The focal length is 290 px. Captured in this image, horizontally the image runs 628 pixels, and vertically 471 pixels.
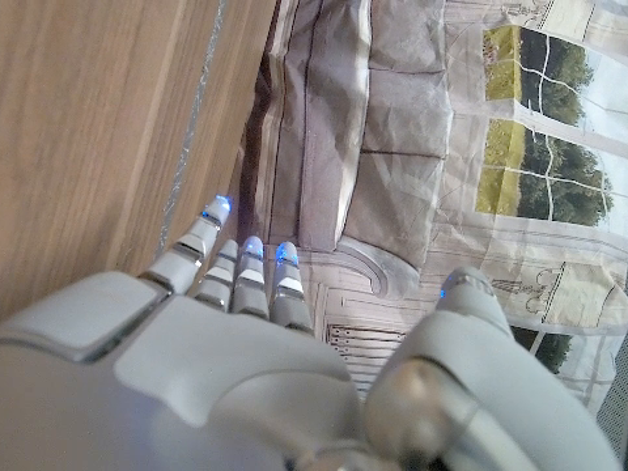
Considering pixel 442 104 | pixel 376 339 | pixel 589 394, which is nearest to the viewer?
pixel 376 339

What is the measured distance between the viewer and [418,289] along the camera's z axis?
57.4cm

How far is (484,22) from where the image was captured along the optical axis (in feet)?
2.01

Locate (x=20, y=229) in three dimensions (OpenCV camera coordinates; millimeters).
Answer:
(-128, -2, 113)

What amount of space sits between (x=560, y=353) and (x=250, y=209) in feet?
2.06

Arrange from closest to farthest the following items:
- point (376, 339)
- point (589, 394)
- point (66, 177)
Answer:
point (66, 177), point (376, 339), point (589, 394)

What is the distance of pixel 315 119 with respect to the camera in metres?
0.56

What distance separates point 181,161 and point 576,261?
64.5cm

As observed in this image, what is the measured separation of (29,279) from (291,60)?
56.7 cm

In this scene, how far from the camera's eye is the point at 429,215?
554mm

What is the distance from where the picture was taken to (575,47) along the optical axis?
0.63 meters

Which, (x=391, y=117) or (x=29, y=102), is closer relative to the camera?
(x=29, y=102)

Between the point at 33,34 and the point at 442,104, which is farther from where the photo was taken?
the point at 442,104

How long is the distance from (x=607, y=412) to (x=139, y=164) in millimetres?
1637

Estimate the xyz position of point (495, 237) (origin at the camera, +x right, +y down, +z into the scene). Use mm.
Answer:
(308, 5, 546)

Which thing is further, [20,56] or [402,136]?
[402,136]

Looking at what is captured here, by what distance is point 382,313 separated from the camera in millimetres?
537

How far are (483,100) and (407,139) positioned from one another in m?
0.15

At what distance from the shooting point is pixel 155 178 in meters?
0.23

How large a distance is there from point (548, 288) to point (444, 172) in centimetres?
26.2

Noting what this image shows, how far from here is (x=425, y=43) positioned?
24.22 inches

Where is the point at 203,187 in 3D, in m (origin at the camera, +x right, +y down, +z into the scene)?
(-0.146, -0.057, 0.370)

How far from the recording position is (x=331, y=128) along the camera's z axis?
0.57m
